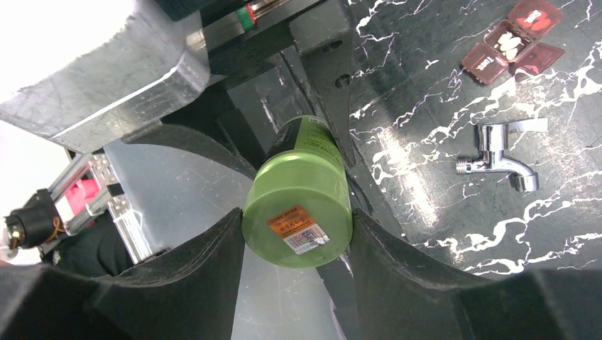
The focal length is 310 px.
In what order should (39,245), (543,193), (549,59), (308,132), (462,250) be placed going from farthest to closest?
(39,245), (462,250), (543,193), (549,59), (308,132)

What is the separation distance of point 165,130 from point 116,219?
740 mm

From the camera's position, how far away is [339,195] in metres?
0.131

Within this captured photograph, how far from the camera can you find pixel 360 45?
1.318 feet

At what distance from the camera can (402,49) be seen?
1.242 ft

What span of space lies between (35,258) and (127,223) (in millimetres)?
422

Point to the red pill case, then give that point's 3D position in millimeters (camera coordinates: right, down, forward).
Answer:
[512,36], at (216, -140, 311)

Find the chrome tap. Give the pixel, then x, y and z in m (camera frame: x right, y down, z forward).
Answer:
[497,151], at (0.213, -0.023, 0.333)

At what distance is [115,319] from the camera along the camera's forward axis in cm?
4.9

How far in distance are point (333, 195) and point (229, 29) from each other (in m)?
0.074

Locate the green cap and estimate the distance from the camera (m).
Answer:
(298, 213), 0.131 m

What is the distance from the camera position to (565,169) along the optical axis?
12.83 inches

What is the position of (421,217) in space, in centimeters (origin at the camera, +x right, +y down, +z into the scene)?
(15.8, 5.9, 40.6)

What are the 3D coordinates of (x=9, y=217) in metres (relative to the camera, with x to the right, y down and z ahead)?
(-0.720, 0.110, 0.751)

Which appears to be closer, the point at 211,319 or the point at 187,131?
the point at 211,319

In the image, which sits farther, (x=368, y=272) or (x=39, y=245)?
(x=39, y=245)

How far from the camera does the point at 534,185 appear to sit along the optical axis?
326 millimetres

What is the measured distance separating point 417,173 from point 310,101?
18.0 centimetres

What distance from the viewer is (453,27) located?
1.146ft

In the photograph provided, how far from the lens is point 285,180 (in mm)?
129
